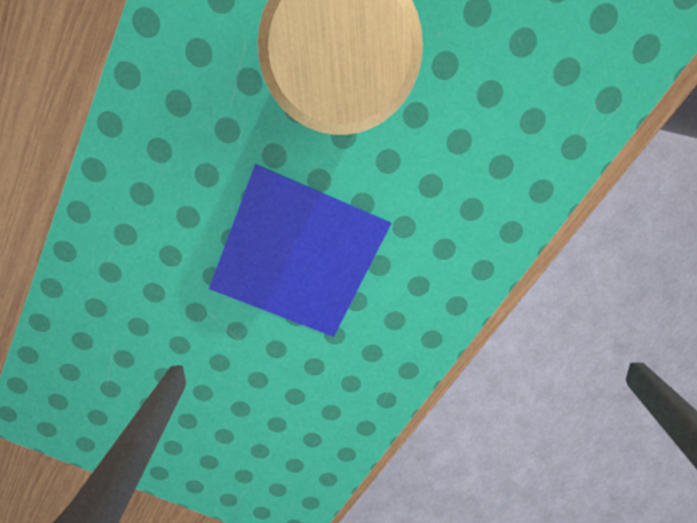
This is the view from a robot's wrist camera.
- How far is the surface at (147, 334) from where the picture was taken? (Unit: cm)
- 34.8 centimeters
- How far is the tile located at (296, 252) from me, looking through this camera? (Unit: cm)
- 32.1 centimeters
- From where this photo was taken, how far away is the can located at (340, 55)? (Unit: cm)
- 15.3 centimeters
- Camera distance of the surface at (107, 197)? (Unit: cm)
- 30.8 centimeters
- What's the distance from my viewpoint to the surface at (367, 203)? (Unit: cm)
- 31.0 centimeters
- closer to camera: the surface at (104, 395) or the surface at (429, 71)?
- The surface at (429, 71)
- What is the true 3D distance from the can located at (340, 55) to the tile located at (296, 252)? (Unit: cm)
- 18.1 centimeters
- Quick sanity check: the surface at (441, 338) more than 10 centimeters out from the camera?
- Yes
